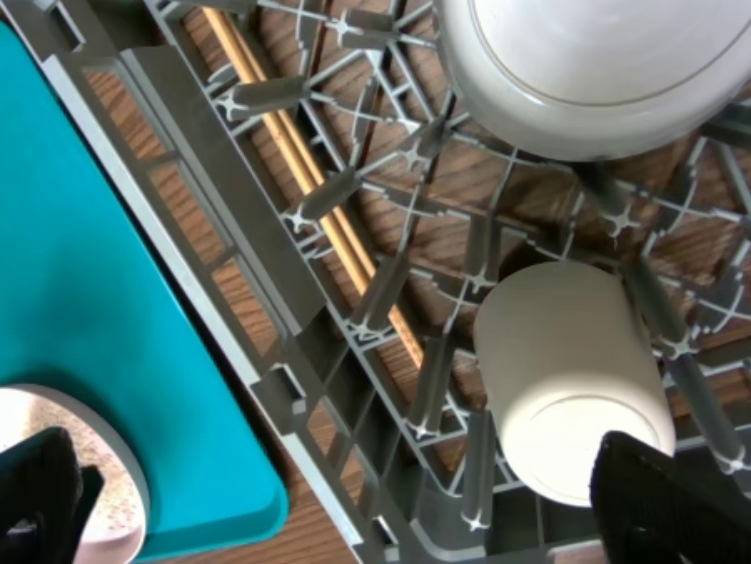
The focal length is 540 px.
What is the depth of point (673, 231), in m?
0.256
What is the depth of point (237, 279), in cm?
34.4
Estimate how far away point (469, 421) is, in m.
0.301
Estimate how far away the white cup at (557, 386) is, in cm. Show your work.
Physical size ≈ 6.0 cm
Opposite edges: (489, 407), (652, 358)
Size in the image = sqrt((652 - 489)^2 + (407 - 358)^2) = 170 px
Depth = focal length * physical size / size in the image = 540 * 6.0 / 170 = 19.1 cm
